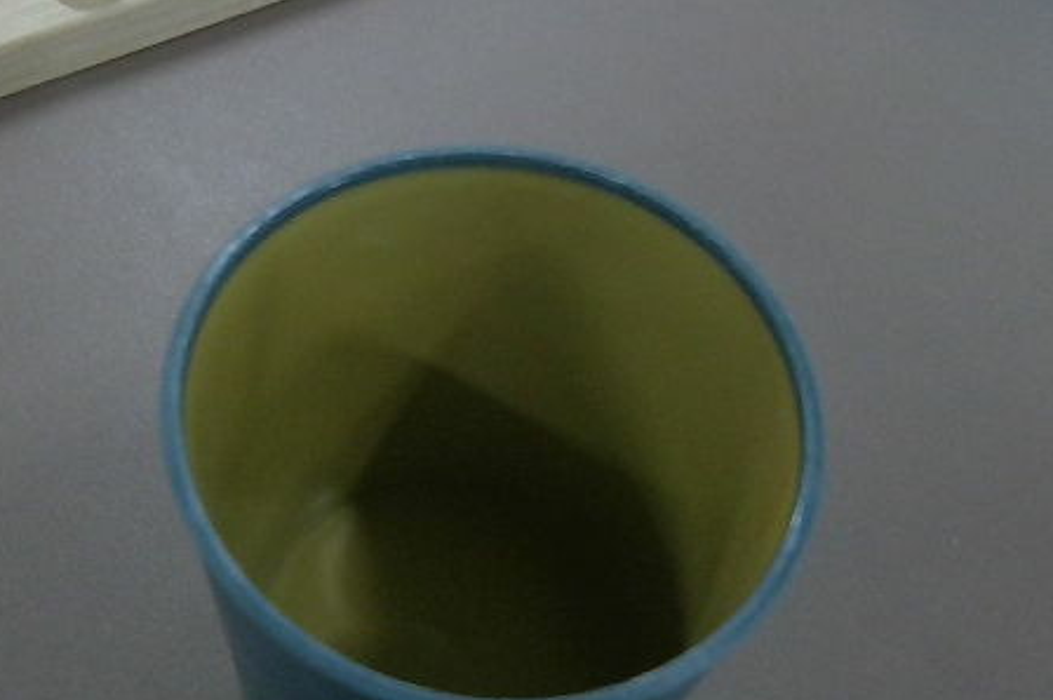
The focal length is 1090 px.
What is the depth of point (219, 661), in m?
0.21
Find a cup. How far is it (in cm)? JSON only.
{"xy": [494, 414], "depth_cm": 20.4}
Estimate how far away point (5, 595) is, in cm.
21.7
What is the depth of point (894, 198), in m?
0.29
